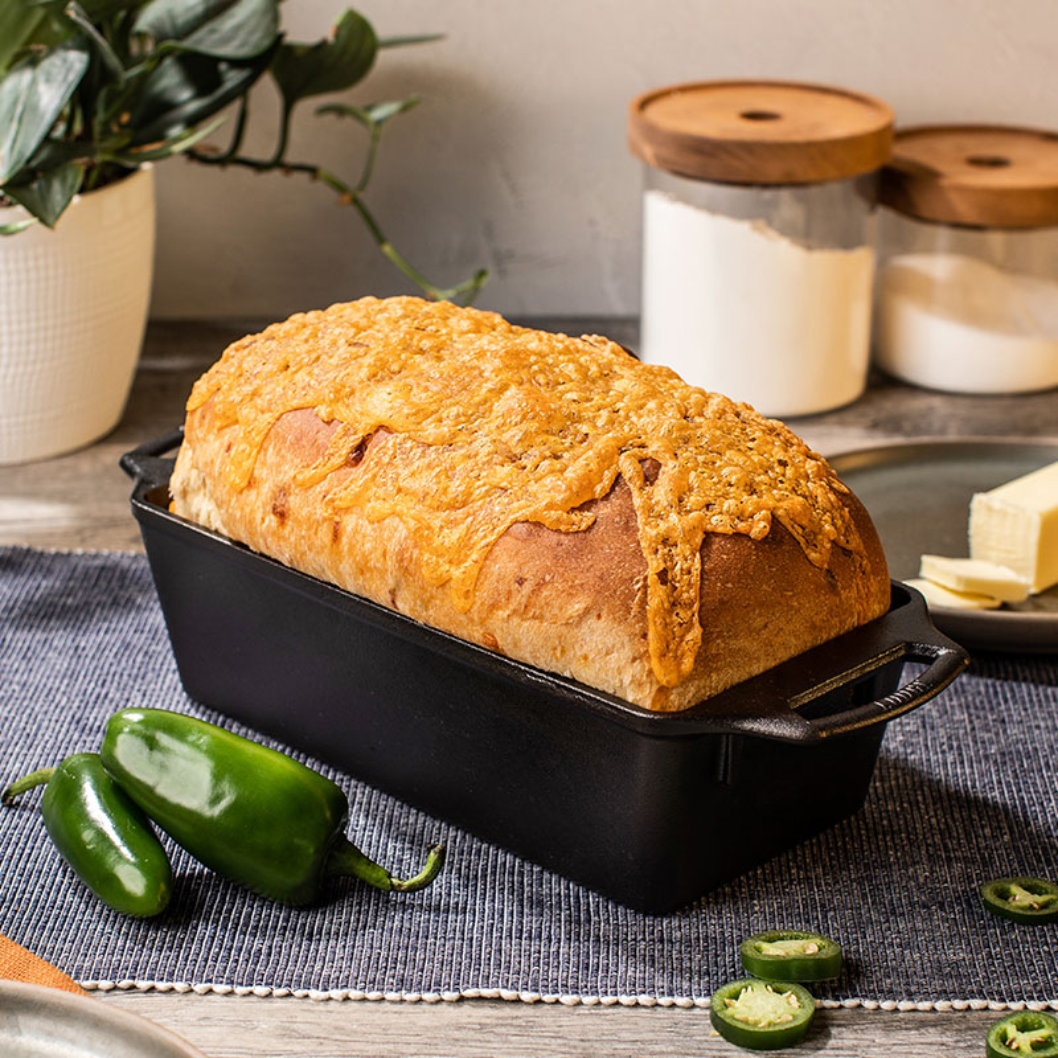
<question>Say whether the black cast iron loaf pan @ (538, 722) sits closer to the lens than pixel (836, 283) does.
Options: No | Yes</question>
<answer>Yes</answer>
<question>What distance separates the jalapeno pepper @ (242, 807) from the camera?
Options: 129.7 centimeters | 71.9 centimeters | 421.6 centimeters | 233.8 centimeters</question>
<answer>71.9 centimeters</answer>
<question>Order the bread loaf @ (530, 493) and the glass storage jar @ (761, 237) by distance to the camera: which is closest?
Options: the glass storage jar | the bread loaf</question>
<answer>the bread loaf</answer>
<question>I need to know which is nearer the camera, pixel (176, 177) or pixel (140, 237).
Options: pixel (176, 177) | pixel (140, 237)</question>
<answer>pixel (140, 237)</answer>
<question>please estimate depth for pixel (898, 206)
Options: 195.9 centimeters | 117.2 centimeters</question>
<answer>117.2 centimeters</answer>
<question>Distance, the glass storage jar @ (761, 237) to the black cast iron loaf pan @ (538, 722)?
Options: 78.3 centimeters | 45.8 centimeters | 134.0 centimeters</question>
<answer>45.8 centimeters</answer>
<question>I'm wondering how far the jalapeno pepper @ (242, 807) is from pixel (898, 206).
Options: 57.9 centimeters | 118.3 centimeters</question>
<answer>57.9 centimeters</answer>
